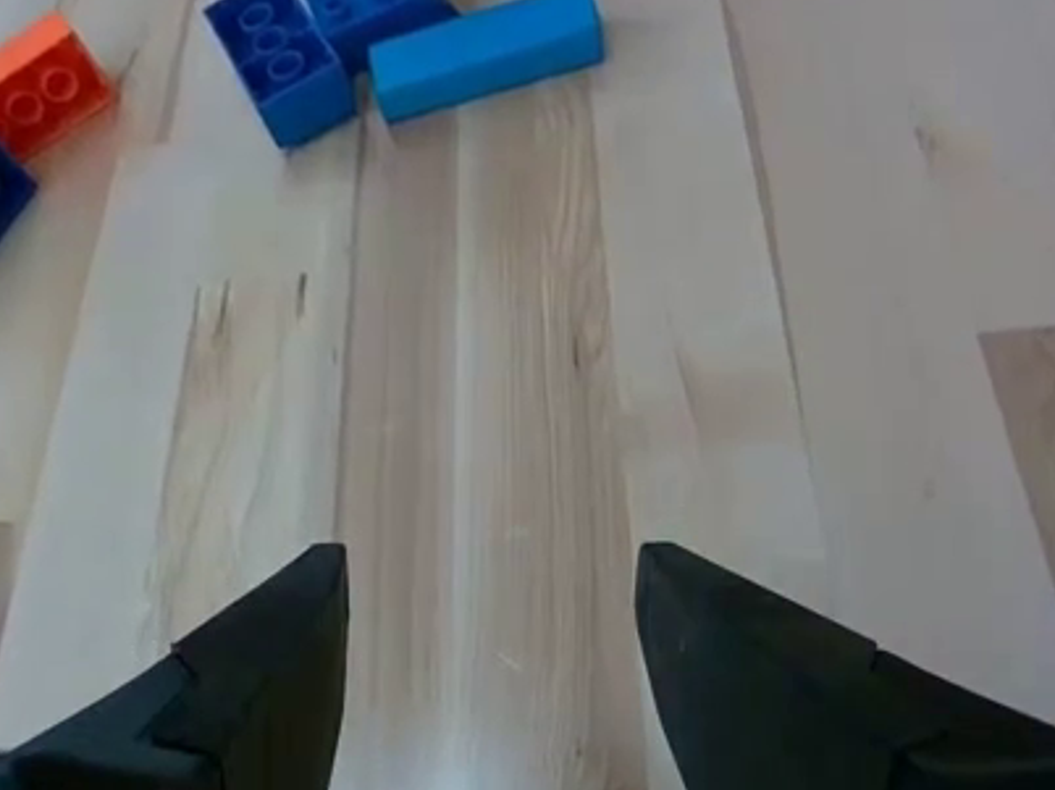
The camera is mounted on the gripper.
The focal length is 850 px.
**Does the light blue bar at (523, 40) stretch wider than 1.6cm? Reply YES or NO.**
YES

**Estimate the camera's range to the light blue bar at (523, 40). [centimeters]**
27.1

